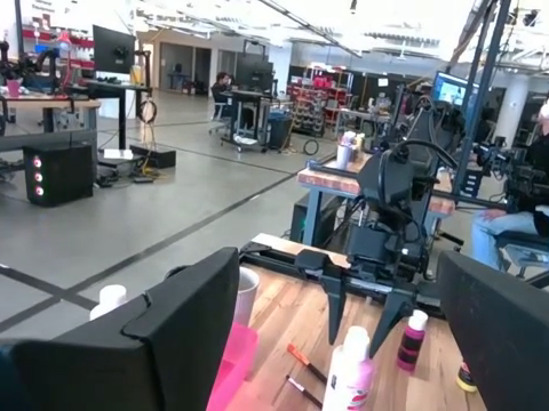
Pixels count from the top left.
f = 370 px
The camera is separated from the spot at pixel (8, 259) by 2520 millimetres.
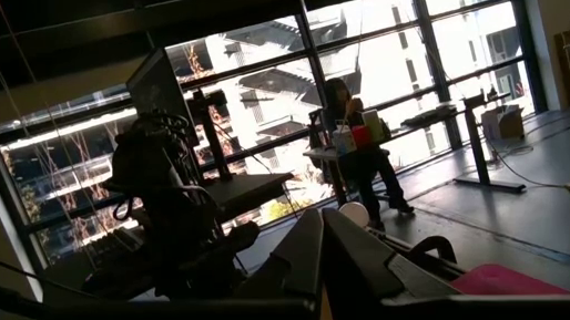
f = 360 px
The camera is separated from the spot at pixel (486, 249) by 2232 millimetres.
